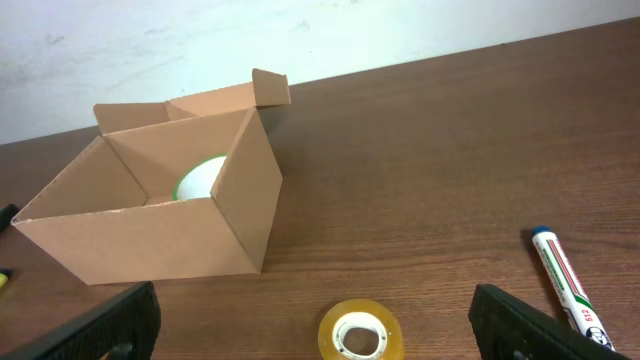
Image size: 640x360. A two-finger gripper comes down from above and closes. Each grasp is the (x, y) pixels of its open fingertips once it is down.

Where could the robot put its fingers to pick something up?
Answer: [[531, 281], [590, 281]]

